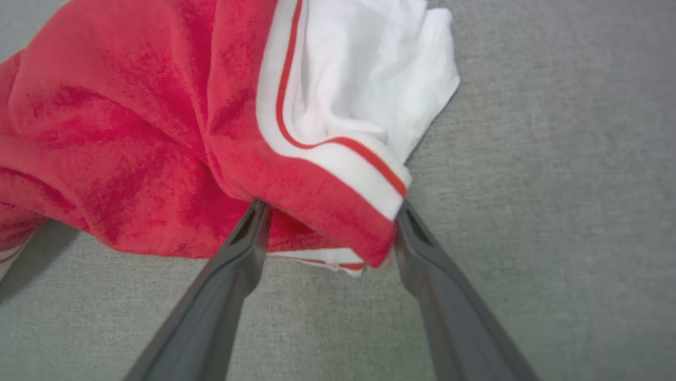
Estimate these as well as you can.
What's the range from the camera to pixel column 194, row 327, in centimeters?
6.3 centimeters from the camera.
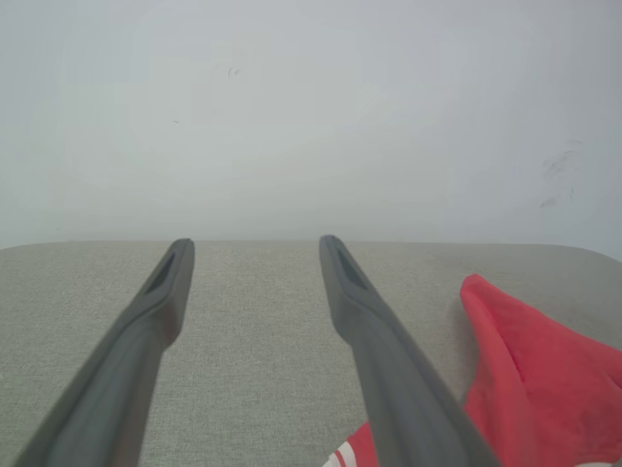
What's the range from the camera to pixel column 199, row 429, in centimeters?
23.6 centimeters from the camera.
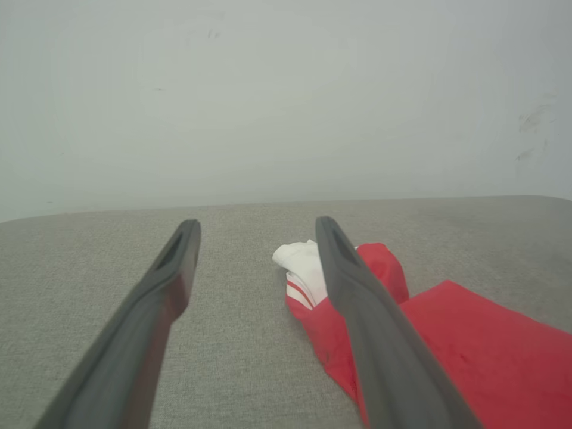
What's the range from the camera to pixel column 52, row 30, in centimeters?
45.1 centimeters from the camera.
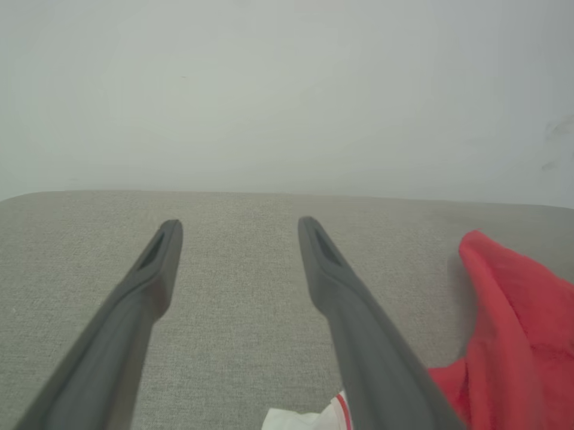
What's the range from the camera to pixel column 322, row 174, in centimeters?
69.3 centimeters from the camera.
